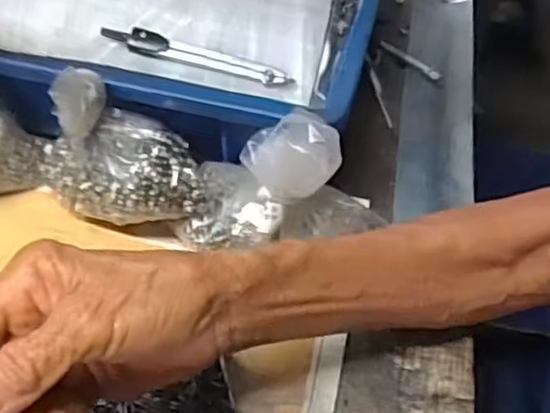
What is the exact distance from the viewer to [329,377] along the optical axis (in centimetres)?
35.6

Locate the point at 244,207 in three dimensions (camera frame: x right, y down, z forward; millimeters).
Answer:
(-17, 1, 382)

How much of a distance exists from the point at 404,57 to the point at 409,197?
14.3cm

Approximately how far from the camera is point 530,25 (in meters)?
1.681

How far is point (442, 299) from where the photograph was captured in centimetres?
33.1

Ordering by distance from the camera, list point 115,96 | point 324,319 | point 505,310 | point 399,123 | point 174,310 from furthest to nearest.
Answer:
point 399,123
point 115,96
point 505,310
point 324,319
point 174,310

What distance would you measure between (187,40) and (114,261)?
0.189 meters

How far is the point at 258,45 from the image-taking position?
0.402 m

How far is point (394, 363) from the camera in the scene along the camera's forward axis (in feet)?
1.194

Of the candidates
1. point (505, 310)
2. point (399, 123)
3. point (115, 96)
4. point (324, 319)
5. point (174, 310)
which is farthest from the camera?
point (399, 123)

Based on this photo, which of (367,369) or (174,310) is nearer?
(174,310)

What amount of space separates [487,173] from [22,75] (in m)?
0.957

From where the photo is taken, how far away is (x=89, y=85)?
0.375 meters

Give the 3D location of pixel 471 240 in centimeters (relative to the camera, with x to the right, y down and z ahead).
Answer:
(9.6, 1.7, 32.8)

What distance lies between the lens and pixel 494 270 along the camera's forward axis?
0.337 m

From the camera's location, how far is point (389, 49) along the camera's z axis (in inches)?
20.88

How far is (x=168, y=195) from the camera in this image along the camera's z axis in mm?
382

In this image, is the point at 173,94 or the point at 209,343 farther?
the point at 173,94

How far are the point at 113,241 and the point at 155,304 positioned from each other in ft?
0.573

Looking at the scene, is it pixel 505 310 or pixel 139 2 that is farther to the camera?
pixel 139 2

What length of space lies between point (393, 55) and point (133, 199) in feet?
0.839

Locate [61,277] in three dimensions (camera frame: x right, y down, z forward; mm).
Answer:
(-82, 27, 261)

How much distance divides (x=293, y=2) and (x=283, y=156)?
0.139 m
